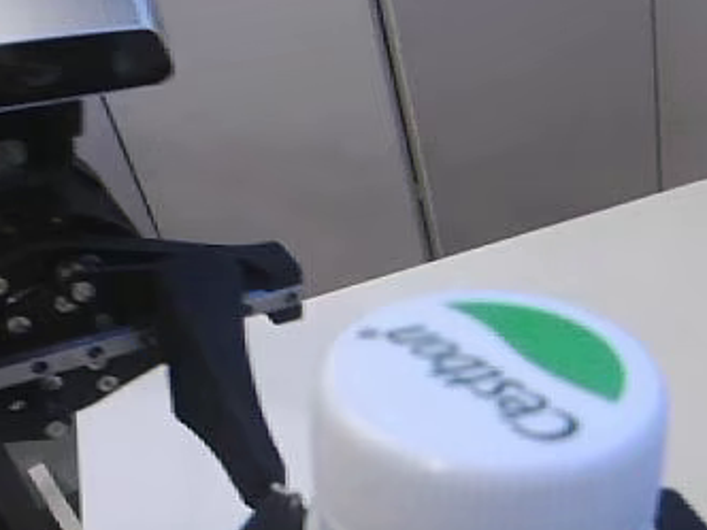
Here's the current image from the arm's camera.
checking depth order, the spot at (241,43) or the spot at (465,324) nearer the camera? Use a full sentence.

Out of the spot at (241,43) and the spot at (465,324), closest to the camera is the spot at (465,324).

What is the Euclidean distance between the spot at (120,69) and the spot at (548,69)? Use a full sentence.

The spot at (120,69) and the spot at (548,69) are 4.0 ft apart.

Find the depth of the spot at (588,94). Use a full sentence.

The spot at (588,94) has a depth from the camera of 4.9 ft.

What distance separates the spot at (120,69) from the camera? Use a full sentence.

The z-distance from the camera to the spot at (120,69) is 1.0 ft.

